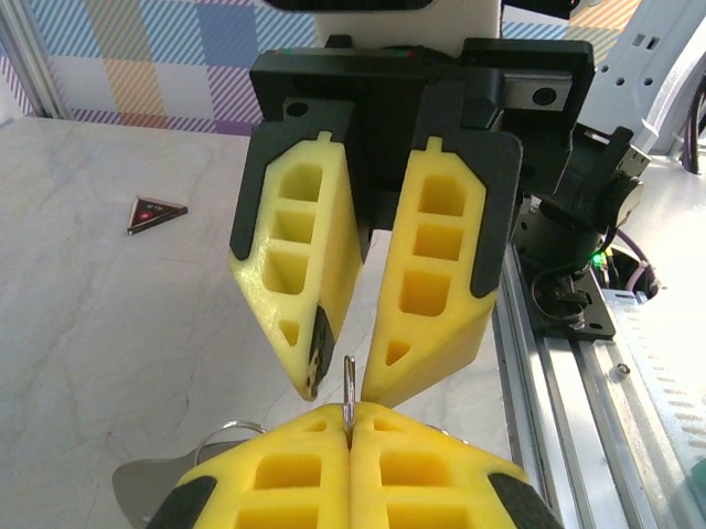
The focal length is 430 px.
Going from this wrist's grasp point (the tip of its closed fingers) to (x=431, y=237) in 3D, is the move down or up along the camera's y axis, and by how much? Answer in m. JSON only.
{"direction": "up", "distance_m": 0.042}

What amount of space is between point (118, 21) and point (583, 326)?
758 mm

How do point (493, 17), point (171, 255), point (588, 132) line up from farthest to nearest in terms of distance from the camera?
point (171, 255)
point (588, 132)
point (493, 17)

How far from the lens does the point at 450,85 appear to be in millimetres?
110

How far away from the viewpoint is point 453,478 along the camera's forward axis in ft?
0.210

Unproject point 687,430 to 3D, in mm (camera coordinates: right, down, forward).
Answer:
(250, 121, 315)

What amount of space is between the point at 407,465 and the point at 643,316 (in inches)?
16.73

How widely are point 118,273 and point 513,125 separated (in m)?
0.402

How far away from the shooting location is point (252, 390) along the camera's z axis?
12.98 inches

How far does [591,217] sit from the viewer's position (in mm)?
352

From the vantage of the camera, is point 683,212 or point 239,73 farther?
point 239,73

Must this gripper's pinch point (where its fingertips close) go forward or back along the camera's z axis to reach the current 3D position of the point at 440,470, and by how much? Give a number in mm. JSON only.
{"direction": "back", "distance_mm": 23}

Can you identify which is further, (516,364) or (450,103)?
(516,364)

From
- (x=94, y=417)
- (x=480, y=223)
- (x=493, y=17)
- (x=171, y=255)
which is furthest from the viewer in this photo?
(x=171, y=255)

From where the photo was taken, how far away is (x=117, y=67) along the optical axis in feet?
2.312

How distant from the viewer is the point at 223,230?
48.0cm

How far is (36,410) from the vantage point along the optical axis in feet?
1.020

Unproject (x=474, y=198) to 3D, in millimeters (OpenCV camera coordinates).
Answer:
(30, -16, 100)

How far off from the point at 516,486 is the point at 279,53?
0.406 feet

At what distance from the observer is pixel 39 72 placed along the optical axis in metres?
0.701

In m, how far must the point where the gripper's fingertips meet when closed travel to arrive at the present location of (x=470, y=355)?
0.035

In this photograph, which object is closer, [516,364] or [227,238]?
[516,364]

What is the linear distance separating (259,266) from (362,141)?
5.2 centimetres

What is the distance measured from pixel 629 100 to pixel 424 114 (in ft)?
0.978

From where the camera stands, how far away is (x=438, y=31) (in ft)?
0.413

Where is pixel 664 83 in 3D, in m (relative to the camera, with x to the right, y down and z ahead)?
(0.226, -0.130, 0.304)

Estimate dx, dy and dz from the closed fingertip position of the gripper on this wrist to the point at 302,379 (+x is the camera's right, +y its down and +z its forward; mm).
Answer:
(-11, -9, 7)
